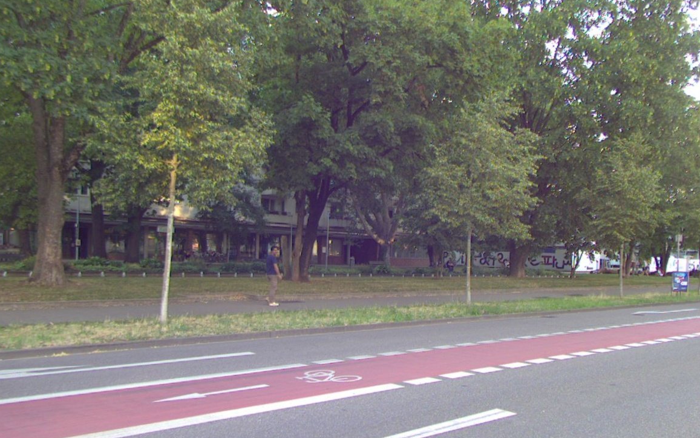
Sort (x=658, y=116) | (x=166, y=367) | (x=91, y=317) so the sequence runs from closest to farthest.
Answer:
(x=166, y=367), (x=91, y=317), (x=658, y=116)

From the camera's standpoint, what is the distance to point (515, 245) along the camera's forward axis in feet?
111

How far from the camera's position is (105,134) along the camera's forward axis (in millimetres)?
11399

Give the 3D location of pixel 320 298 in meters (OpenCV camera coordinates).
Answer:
(-1.00, 2.54, 19.87)

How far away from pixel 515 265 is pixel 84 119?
26.3m

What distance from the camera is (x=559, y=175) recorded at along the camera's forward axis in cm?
2780

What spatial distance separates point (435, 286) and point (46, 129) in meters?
15.5

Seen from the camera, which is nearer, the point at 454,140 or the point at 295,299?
the point at 295,299

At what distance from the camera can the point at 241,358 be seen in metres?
9.16

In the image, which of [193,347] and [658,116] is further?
[658,116]

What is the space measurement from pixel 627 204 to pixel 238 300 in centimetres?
1745

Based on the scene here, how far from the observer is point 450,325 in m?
14.8

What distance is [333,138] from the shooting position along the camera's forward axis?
57.5 feet

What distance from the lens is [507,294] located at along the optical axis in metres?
25.1

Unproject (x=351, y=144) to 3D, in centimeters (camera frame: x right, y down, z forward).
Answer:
(4, -201, 1710)

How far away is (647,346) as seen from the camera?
36.6 ft

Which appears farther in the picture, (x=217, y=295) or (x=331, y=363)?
(x=217, y=295)

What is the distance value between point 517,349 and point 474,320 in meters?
5.39

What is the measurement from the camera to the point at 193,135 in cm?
1201

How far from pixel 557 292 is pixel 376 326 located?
1609 cm

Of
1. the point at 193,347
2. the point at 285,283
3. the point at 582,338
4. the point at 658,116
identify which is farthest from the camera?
the point at 658,116

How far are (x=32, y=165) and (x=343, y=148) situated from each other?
10.9 meters

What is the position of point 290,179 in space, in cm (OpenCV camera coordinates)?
(-191, -121, 1915)
